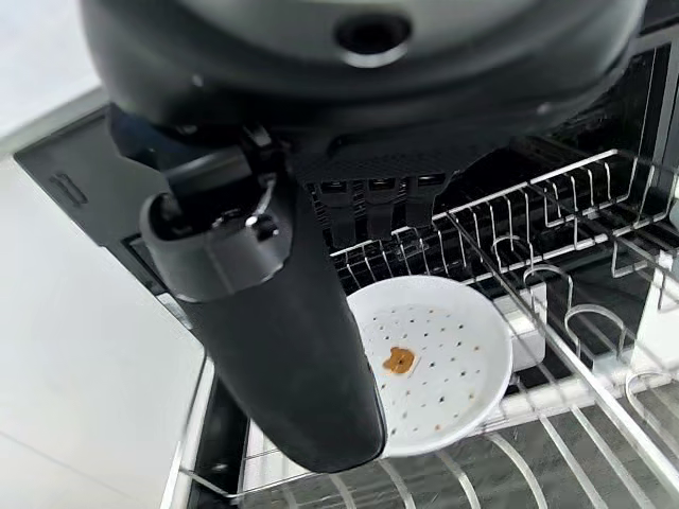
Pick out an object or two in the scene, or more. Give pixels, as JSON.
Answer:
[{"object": "plate", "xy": [440, 362]}]

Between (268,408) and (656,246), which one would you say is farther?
(656,246)

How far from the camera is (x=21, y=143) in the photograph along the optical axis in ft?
0.699

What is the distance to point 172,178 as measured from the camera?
0.053m

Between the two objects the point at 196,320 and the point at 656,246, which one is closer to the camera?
the point at 196,320

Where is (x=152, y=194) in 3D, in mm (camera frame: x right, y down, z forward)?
(-147, -55, 256)

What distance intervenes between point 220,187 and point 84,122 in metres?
0.237

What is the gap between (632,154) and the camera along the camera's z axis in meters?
0.299

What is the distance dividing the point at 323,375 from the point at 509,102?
2.47 inches

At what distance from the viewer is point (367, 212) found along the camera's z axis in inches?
5.14

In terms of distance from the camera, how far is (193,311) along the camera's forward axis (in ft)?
0.199

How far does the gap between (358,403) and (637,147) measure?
14.75 inches

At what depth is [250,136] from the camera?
5.1cm

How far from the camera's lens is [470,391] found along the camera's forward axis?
289 mm

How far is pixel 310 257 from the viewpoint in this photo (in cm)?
6.4

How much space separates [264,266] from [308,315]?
1.5 centimetres

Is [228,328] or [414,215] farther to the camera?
[414,215]

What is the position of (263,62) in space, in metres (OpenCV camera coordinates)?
(-0.009, -0.026, 0.041)
